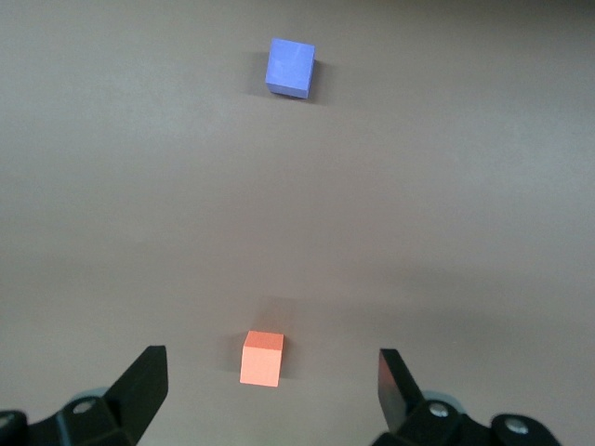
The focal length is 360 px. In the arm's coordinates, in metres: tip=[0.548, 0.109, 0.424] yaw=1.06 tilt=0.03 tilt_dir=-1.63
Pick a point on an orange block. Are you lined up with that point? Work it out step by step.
Orange block: pixel (261, 353)
Where the gripper would land: (297, 227)
Offset right in the image ≈ -0.058 m
Offset up in the image ≈ -0.192 m
Image right, in the arm's axes = (cos(yaw), sin(yaw)) = (cos(1.06), sin(1.06)) = (0.489, 0.872)
Image up, in the arm's axes = (-sin(yaw), cos(yaw)) = (-0.872, 0.489)
Move = offset right × image right + offset up × image up = -0.058 × (0.489, 0.872) + (-0.192) × (-0.872, 0.489) = (0.139, -0.144) m
Goal = tip + move = (0.548, 0.109) + (0.139, -0.144) = (0.687, -0.035) m
Distance to move = √(0.139² + (-0.144)²) = 0.200 m
Lined up (within 0.02 m)? 0.200 ≥ 0.02, so no
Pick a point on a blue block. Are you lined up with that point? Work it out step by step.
Blue block: pixel (290, 67)
Where the gripper would land: (297, 227)
Offset right in the image ≈ -0.004 m
Offset up in the image ≈ 0.233 m
Image right, in the arm's axes = (cos(yaw), sin(yaw)) = (cos(1.06), sin(1.06)) = (0.489, 0.872)
Image up, in the arm's axes = (-sin(yaw), cos(yaw)) = (-0.872, 0.489)
Move = offset right × image right + offset up × image up = -0.004 × (0.489, 0.872) + 0.233 × (-0.872, 0.489) = (-0.205, 0.110) m
Goal = tip + move = (0.548, 0.109) + (-0.205, 0.110) = (0.343, 0.219) m
Distance to move = √((-0.205)² + 0.110²) = 0.233 m
Lined up (within 0.02 m)? 0.233 ≥ 0.02, so no
